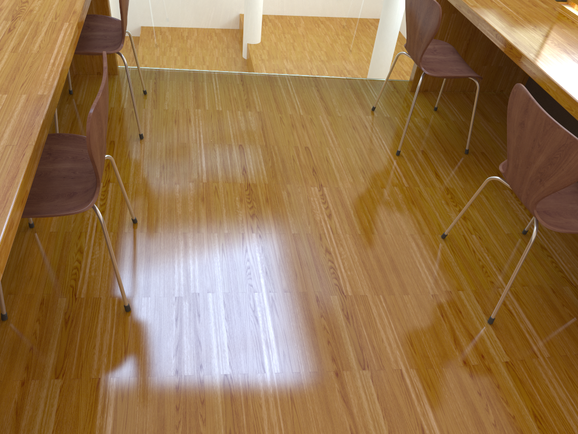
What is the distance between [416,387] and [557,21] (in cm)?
175

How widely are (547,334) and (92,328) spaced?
4.87 feet

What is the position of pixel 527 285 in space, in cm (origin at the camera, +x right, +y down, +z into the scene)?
(88, 25, 185)

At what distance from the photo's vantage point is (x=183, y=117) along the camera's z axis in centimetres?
246

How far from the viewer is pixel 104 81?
1.27 meters

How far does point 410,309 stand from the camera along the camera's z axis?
171 centimetres

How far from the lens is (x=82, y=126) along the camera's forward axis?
2.32m

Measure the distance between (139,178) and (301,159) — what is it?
2.36 ft

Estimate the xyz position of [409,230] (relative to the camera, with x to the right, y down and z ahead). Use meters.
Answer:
(0.48, 0.05, 2.01)

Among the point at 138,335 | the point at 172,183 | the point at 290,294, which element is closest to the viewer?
the point at 138,335

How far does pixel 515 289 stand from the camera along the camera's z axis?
1827 millimetres

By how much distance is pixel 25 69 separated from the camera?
1.46 meters

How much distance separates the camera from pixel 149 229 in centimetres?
187

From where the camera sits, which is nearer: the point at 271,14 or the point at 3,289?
the point at 3,289

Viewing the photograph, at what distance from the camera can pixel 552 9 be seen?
2.34 metres

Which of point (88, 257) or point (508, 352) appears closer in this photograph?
point (508, 352)

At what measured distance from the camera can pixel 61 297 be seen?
63.3 inches

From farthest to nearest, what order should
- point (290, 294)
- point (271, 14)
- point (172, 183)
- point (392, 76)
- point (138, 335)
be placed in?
point (392, 76) > point (271, 14) > point (172, 183) > point (290, 294) > point (138, 335)

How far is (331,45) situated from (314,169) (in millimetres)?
926

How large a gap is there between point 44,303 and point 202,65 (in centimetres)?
168

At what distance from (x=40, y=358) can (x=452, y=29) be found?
246 cm

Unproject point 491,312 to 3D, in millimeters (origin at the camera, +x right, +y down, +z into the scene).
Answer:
(703, 332, 1735)
